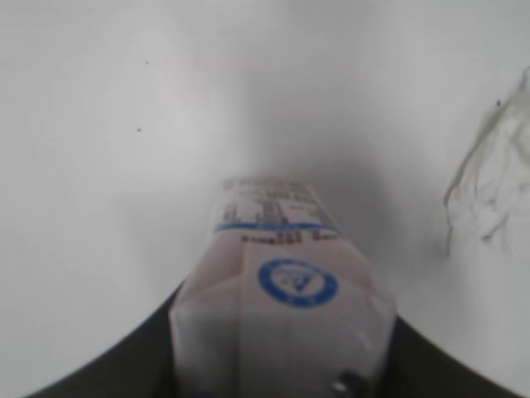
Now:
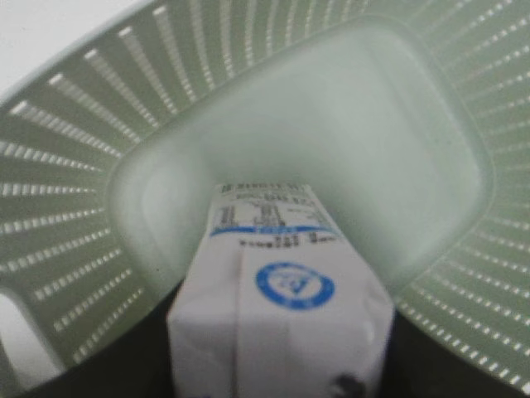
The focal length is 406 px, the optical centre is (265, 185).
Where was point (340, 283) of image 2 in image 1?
moved
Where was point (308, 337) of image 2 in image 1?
moved
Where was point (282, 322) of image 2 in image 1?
moved
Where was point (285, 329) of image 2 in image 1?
moved
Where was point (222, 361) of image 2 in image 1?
moved
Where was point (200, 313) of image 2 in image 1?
moved
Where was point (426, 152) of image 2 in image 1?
out of view
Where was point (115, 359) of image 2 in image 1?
on the gripper
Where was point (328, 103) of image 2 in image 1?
out of view
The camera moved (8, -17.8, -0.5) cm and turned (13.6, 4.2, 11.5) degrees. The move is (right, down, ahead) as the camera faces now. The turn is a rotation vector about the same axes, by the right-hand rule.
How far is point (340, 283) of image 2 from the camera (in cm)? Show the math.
Same point in image 1: it moved, so can't triangulate
Estimated depth ≈ 8.2 cm
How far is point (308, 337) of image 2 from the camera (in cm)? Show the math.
Same point in image 1: it moved, so can't triangulate
Estimated depth ≈ 7.2 cm
